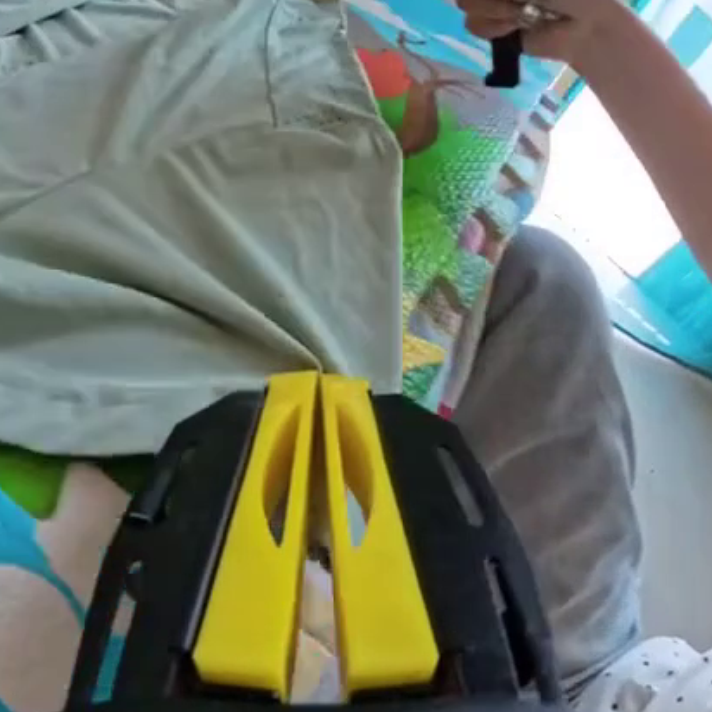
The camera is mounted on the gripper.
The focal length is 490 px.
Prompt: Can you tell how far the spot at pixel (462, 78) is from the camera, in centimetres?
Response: Along the camera's viewing axis, the spot at pixel (462, 78) is 53.1 cm out.

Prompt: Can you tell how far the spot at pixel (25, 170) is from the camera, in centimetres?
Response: Along the camera's viewing axis, the spot at pixel (25, 170) is 24.7 cm out.

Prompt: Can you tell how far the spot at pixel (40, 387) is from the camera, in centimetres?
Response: Along the camera's viewing axis, the spot at pixel (40, 387) is 19.3 cm out.

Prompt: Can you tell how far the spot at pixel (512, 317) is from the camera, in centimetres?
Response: Along the camera's viewing axis, the spot at pixel (512, 317) is 42.4 cm out.

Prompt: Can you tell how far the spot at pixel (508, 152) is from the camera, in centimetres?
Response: Along the camera's viewing axis, the spot at pixel (508, 152) is 47.8 cm out.

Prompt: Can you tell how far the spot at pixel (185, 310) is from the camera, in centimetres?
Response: Along the camera's viewing axis, the spot at pixel (185, 310) is 23.6 cm out.

